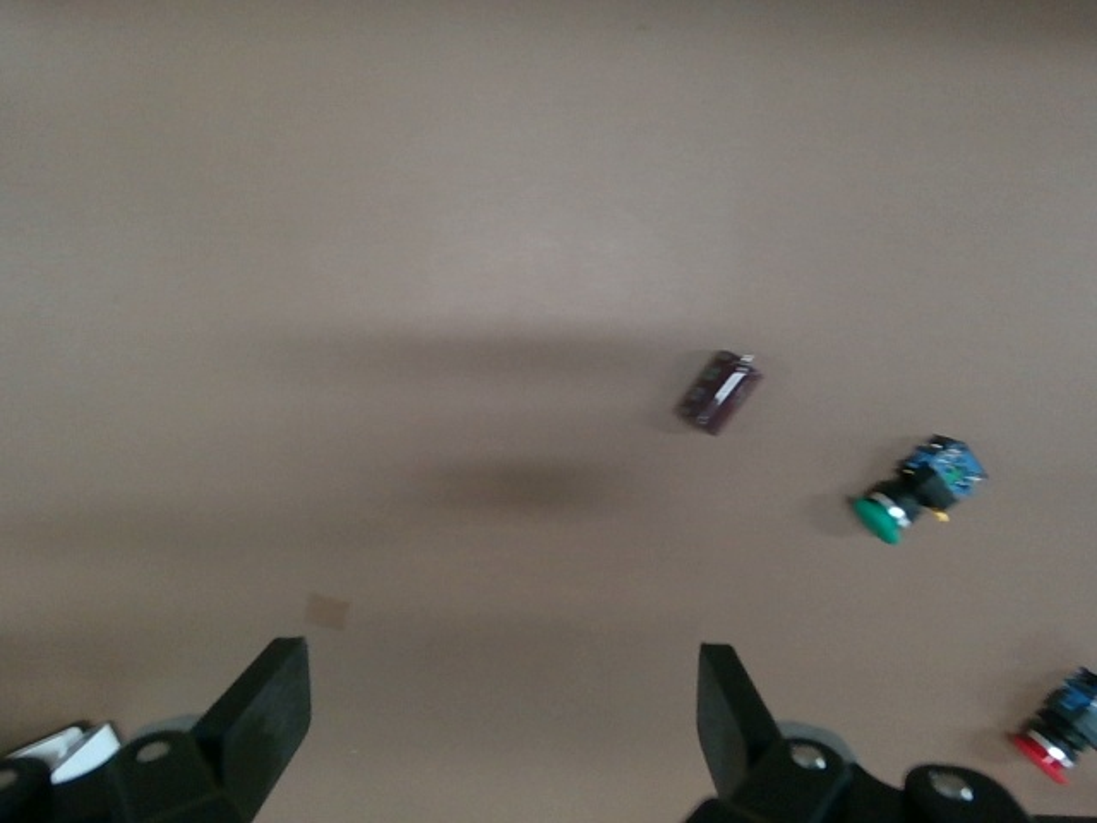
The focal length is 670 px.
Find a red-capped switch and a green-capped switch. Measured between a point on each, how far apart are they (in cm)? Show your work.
Red-capped switch: at (1053, 738), depth ≈ 47.8 cm
Green-capped switch: at (909, 489), depth ≈ 44.2 cm
Offset across the image ≈ 22.3 cm
Depth offset = 47.8 − 44.2 = 3.6 cm
Distance = √(offset across the image² + depth offset²) = √(22.3² + 3.6²) = 22.6 cm
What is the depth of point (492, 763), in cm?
50.3
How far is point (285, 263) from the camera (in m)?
0.436
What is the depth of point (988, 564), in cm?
47.2
